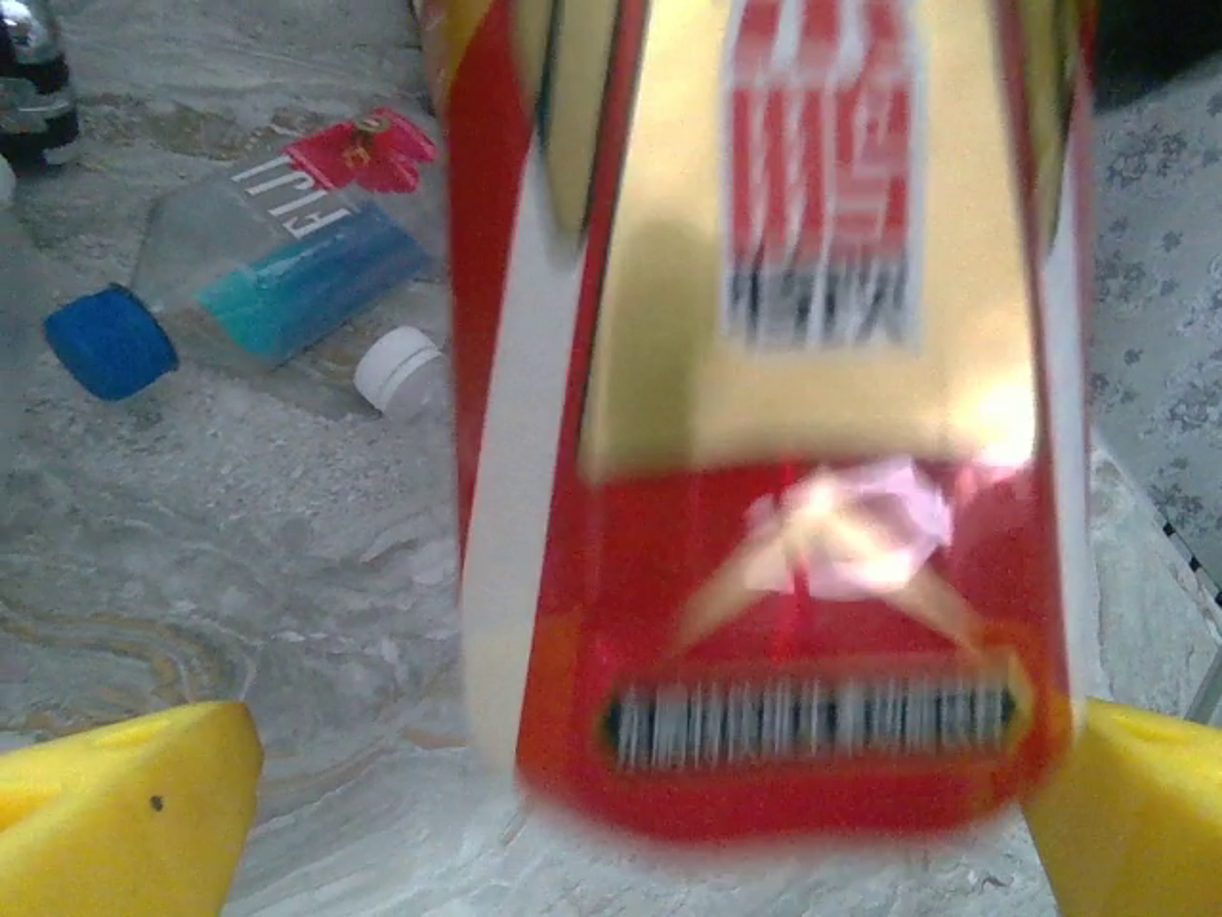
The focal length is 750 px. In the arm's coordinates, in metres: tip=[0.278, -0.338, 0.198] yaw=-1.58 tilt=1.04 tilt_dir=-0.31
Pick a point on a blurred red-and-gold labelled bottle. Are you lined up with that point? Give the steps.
Blurred red-and-gold labelled bottle: pixel (764, 383)
Spot straight below the gripper: (630, 741)
Offset right in the image ≈ -0.011 m, ignoring height (the point only appears right of the landing spot because of the viewpoint)
Offset up in the image ≈ 0.020 m
Image right, in the arm's axes = (cos(yaw), sin(yaw)) = (cos(-1.58), sin(-1.58)) = (-0.009, -1.000)
Image up, in the arm's axes = (-sin(yaw), cos(yaw)) = (1.000, -0.009)
Move = offset right × image right + offset up × image up = -0.011 × (-0.009, -1.000) + 0.020 × (1.000, -0.009) = (0.020, 0.011) m
New position = tip + move = (0.278, -0.338) + (0.020, 0.011) = (0.298, -0.327) m
Distance to move = √(0.020² + 0.011²) = 0.023 m
Lined up (within 0.02 m)? 0.023 ≥ 0.02, so no
